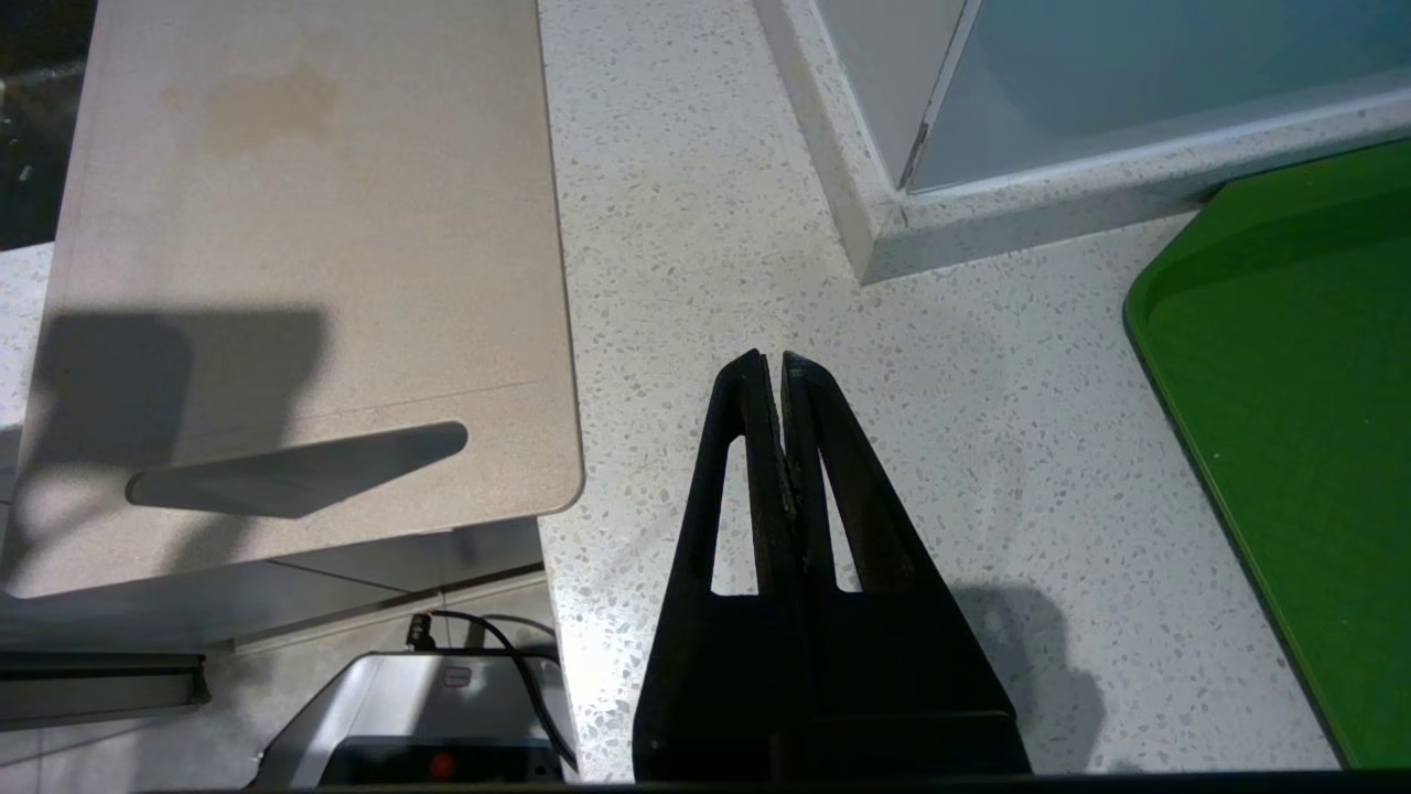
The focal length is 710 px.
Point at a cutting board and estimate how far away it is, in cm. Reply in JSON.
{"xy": [310, 277], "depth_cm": 37.6}
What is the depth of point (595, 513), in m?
0.34
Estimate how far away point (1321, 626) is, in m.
0.31
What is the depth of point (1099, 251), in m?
0.38
